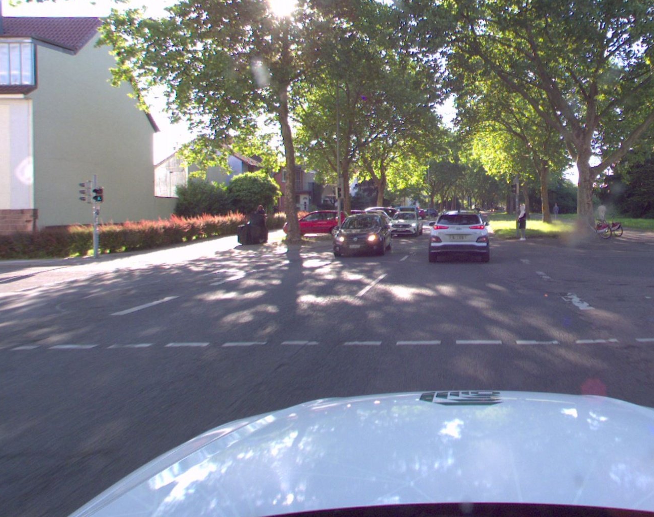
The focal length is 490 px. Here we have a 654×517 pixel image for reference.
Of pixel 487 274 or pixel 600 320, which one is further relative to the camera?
pixel 487 274

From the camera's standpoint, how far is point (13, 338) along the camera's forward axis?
316 inches

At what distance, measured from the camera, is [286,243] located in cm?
2490

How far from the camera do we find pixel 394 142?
41.1 m

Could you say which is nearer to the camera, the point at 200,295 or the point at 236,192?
the point at 200,295

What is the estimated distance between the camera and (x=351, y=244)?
16.9 meters

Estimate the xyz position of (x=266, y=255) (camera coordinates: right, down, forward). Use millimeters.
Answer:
(-2001, -162, 19720)

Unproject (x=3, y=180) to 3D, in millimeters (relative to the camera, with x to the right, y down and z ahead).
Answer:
(-14417, -3834, 27343)

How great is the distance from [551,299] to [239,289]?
6238 millimetres

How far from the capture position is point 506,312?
7.07 metres

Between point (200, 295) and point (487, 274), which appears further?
point (487, 274)

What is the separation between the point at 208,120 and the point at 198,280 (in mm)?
14013

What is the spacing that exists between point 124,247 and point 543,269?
1863cm

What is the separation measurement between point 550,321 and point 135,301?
7.63m

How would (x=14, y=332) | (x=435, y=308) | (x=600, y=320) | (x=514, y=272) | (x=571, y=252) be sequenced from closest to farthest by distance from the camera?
(x=600, y=320), (x=435, y=308), (x=14, y=332), (x=514, y=272), (x=571, y=252)

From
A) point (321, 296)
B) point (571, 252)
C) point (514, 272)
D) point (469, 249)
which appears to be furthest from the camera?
point (571, 252)

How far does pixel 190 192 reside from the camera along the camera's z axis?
40037mm

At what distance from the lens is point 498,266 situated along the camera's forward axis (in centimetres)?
1272

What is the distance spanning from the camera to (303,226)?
30.0 metres

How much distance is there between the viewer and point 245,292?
414 inches

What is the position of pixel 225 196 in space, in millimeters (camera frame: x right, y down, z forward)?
(-7147, -4792, 40234)

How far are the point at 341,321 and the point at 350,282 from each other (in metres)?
3.94

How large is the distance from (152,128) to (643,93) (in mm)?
30921
